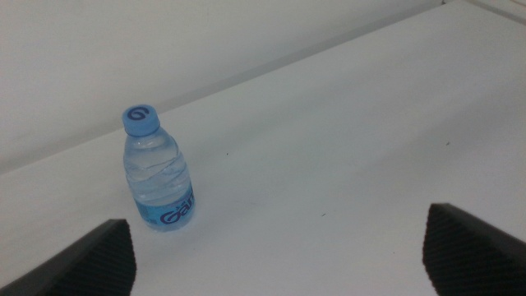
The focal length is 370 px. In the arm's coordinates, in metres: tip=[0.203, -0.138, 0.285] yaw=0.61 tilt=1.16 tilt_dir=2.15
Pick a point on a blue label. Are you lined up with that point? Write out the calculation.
Blue label: pixel (161, 215)
Going straight down, the gripper lands: below the image
Gap right in the image ≈ -0.111 m
Gap up in the image ≈ 0.186 m
Image right, in the arm's axes = (cos(yaw), sin(yaw)) = (cos(0.61), sin(0.61)) = (0.820, 0.573)
Image up, in the arm's axes = (-sin(yaw), cos(yaw)) = (-0.573, 0.820)
Move = gap right × image right + gap up × image up = -0.111 × (0.820, 0.573) + 0.186 × (-0.573, 0.820) = (-0.198, 0.089) m
Goal = tip + move = (0.203, -0.138) + (-0.198, 0.089) = (0.005, -0.049) m
Length of the move = √((-0.198)² + 0.089²) = 0.217 m
Lined up (within 0.02 m)? 0.217 ≥ 0.02, so no
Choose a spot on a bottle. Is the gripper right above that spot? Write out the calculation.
Bottle: pixel (158, 176)
Going straight down, the gripper lands: below the image
Gap right in the image ≈ -0.105 m
Gap up in the image ≈ 0.192 m
Image right, in the arm's axes = (cos(yaw), sin(yaw)) = (cos(0.61), sin(0.61)) = (0.820, 0.573)
Image up, in the arm's axes = (-sin(yaw), cos(yaw)) = (-0.573, 0.820)
Move = gap right × image right + gap up × image up = -0.105 × (0.820, 0.573) + 0.192 × (-0.573, 0.820) = (-0.196, 0.097) m
Goal = tip + move = (0.203, -0.138) + (-0.196, 0.097) = (0.007, -0.041) m
Length of the move = √((-0.196)² + 0.097²) = 0.219 m
Lined up (within 0.02 m)? 0.219 ≥ 0.02, so no
